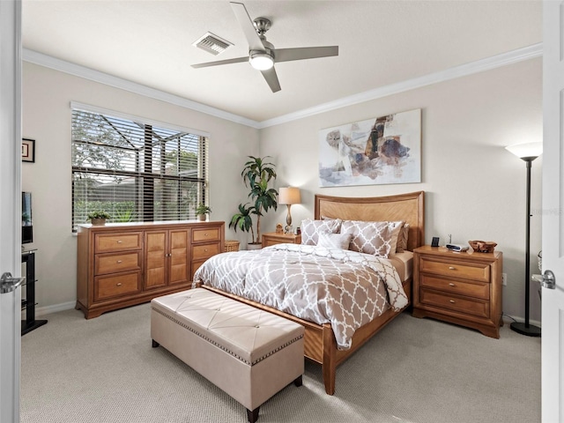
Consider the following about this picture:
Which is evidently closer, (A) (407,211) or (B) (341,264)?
(B) (341,264)

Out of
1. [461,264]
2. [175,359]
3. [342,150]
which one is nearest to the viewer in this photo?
[175,359]

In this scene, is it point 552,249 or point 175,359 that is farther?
point 175,359

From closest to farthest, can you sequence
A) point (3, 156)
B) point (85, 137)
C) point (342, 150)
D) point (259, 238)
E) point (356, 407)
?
point (3, 156)
point (356, 407)
point (85, 137)
point (342, 150)
point (259, 238)

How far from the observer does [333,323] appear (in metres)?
1.92

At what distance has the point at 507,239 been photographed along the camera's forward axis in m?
3.05

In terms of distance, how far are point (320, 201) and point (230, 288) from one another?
235cm

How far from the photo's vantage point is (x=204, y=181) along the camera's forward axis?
4.76 metres

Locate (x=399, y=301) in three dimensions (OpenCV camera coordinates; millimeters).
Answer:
(1090, 837, 2633)

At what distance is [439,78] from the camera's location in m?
3.45

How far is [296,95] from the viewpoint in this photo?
4.15 metres

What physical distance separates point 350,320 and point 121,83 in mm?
3899

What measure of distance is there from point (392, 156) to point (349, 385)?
9.45 ft

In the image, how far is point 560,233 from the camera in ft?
3.47

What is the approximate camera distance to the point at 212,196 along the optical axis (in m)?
4.82

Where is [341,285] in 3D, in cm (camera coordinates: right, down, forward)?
(45, 56, 214)

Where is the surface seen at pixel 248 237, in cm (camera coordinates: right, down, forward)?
(-63, 50, 542)

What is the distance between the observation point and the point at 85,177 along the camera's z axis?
352cm

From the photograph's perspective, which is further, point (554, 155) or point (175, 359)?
point (175, 359)

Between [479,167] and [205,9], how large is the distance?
10.6 ft

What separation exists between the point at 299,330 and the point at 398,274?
154 cm

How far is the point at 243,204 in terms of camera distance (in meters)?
5.34

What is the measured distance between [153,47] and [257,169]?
2.78m
